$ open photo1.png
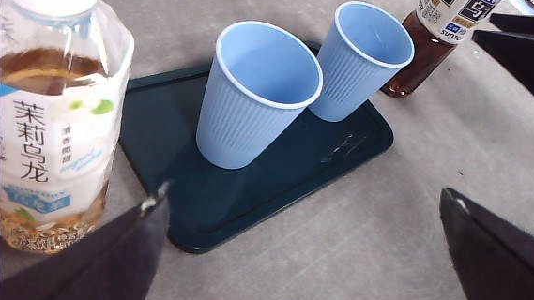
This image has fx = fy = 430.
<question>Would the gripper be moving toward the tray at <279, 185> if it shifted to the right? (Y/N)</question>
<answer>N.</answer>
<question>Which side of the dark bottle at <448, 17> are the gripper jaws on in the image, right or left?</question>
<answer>Left.</answer>
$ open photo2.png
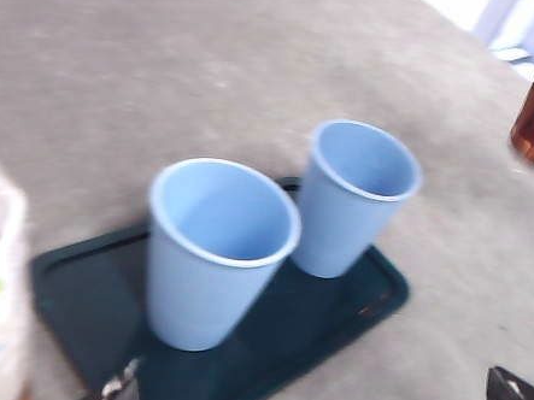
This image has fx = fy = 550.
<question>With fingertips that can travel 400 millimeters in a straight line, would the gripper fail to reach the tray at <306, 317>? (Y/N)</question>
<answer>N.</answer>
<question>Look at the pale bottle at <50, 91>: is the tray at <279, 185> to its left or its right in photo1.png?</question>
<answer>Right.</answer>
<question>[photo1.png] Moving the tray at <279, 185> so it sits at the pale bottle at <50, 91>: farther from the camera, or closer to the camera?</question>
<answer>Closer.</answer>
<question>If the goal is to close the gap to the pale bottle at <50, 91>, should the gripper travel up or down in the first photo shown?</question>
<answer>Up.</answer>
